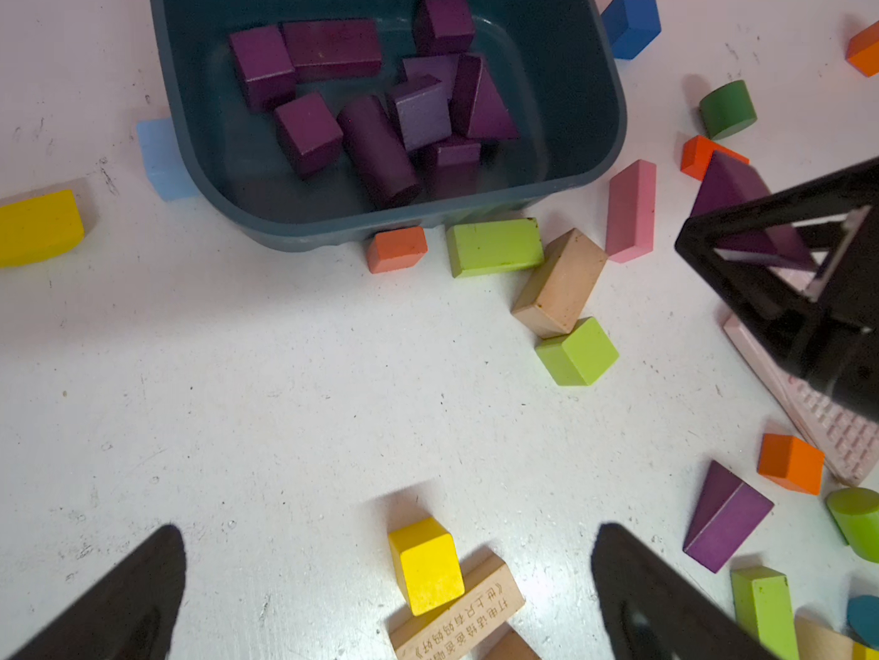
Question: What's the camera's distance to the yellow cube @ column 425, row 562, in millimetres?
Answer: 213

Question: Set the gripper width for the yellow cube @ column 425, row 562: how wide is it, in millimetres?
Answer: 33

Question: For the log: distance between the purple bar @ column 371, row 141 and the purple brick @ column 258, row 47, in millimetres?
Answer: 78

